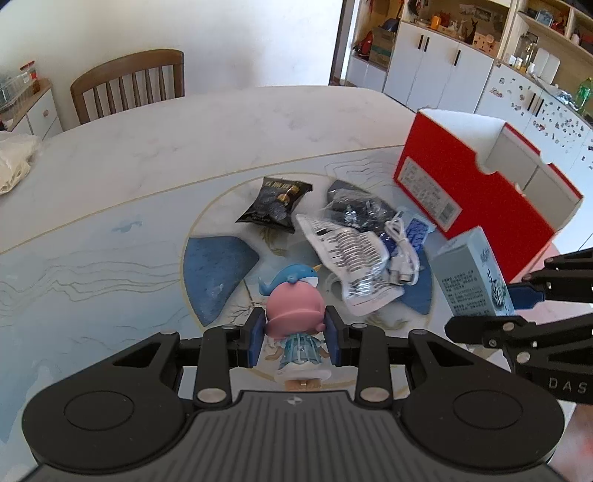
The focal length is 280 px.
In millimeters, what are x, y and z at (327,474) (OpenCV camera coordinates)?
(6, 39, 40)

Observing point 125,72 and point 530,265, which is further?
point 125,72

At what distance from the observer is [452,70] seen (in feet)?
4.48

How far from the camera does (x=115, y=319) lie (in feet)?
0.65

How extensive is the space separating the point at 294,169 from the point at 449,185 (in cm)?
18.3

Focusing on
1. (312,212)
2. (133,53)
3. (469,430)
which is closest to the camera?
(469,430)

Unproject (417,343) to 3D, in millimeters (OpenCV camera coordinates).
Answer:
(42, 29, 86)

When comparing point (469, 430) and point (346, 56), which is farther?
point (346, 56)

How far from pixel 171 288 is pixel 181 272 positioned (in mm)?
17

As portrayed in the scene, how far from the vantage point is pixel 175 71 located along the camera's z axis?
30.96 inches

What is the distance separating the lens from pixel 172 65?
30.09 inches

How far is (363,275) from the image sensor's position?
227mm

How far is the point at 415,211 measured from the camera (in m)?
0.32

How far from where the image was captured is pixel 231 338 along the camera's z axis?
4.11 inches

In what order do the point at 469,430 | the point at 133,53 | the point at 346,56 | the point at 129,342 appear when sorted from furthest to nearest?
the point at 346,56 → the point at 133,53 → the point at 129,342 → the point at 469,430

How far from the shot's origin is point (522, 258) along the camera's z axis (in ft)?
0.68

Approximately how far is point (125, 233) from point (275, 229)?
152 mm

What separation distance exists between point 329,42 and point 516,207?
1.22 m

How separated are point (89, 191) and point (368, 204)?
0.33m

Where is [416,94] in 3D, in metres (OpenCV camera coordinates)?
(0.950, -1.264, 1.746)

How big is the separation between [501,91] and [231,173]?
6.005 feet

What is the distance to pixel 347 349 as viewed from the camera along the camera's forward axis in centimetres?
10.0

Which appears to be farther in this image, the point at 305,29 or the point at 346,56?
the point at 346,56
